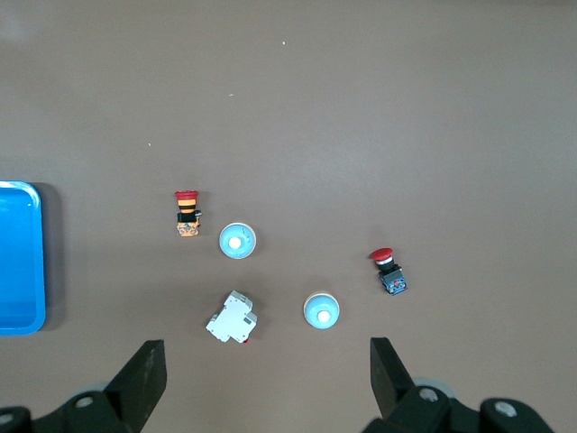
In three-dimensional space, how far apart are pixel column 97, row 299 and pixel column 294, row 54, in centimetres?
My estimate is 55.9 centimeters.

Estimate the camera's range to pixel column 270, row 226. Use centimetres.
Pixel column 270, row 226 sits about 62.5 centimeters away.

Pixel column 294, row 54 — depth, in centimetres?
About 60.5 centimeters.

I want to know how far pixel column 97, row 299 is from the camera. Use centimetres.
It's about 62.4 centimeters away.

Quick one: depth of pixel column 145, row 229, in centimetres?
It's 61.8 centimeters away.

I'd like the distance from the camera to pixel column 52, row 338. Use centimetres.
About 62.7 centimeters from the camera.

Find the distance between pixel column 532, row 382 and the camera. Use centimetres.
Depth: 65.6 centimeters.

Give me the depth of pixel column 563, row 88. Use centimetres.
About 62.0 centimeters from the camera.

